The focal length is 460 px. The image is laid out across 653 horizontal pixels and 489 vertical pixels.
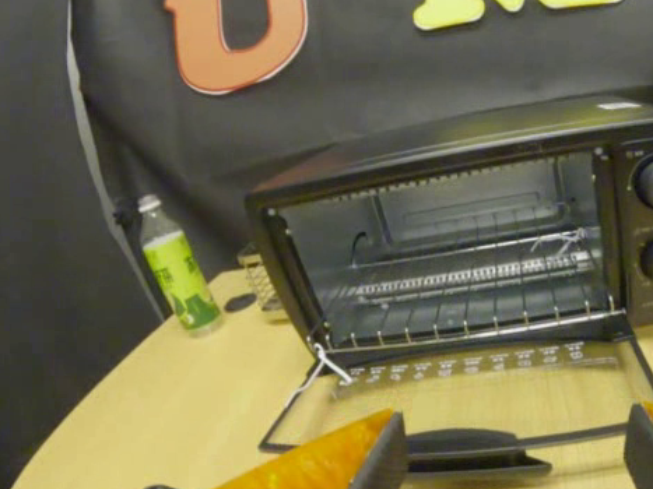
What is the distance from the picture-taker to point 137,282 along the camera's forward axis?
933mm

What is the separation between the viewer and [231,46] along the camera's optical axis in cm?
74.3

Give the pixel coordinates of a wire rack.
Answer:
(460,287)

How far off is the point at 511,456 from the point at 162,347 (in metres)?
0.53

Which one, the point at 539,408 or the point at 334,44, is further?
the point at 334,44

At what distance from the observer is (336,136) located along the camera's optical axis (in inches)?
28.02

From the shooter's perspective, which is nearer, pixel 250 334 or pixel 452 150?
pixel 452 150

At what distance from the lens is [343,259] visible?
1.457 ft

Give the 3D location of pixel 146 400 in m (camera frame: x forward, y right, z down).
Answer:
(0.478, -0.229, 0.194)

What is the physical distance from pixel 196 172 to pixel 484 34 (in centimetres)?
55.9

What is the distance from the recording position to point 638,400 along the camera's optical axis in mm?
226

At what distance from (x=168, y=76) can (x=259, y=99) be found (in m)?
0.23

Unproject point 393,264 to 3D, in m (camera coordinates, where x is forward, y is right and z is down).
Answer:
(0.479, 0.070, 0.024)

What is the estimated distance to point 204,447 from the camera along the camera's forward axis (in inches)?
14.09

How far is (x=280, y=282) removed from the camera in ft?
1.21

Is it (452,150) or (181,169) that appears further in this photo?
(181,169)

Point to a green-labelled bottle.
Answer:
(178, 266)

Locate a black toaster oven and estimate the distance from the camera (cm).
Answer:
(481, 217), 49.5 cm

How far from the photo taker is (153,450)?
377mm

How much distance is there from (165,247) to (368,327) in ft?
0.98
